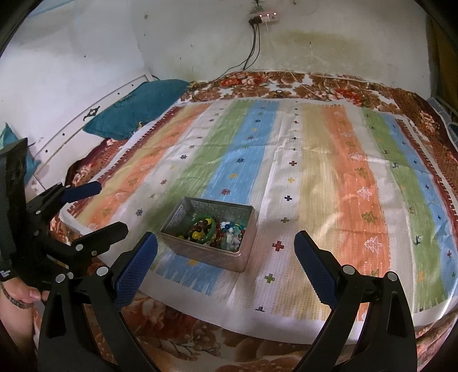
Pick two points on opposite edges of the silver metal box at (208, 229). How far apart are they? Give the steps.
Actual size ≈ 11.1 cm
Edges: (200, 262), (216, 200)
Apparent size = √((216 − 200)² + (262 − 200)²) = 64 px
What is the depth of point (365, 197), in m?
0.310
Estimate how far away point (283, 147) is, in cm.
47.6
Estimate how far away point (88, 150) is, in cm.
76.8
